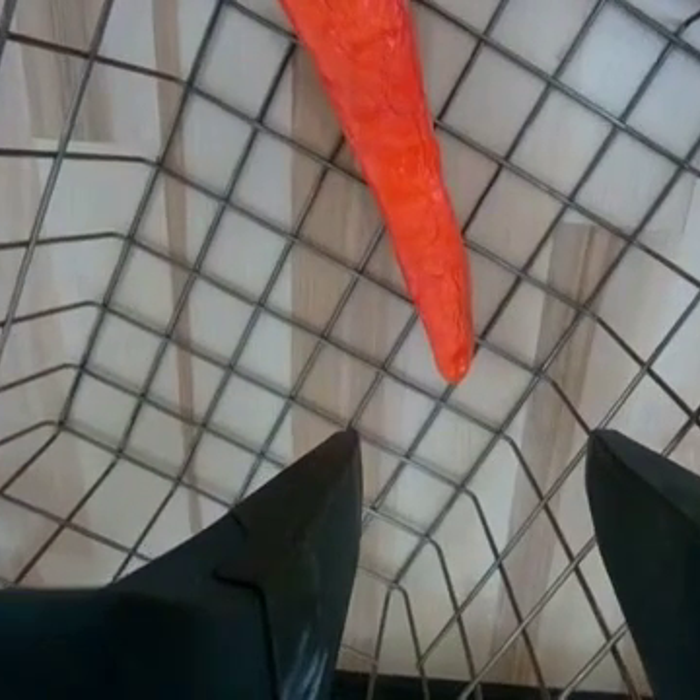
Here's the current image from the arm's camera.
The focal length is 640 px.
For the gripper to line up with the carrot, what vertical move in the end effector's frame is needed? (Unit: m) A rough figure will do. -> Should be 0.07m up.
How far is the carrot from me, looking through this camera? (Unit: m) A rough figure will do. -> Its depth is about 0.16m.
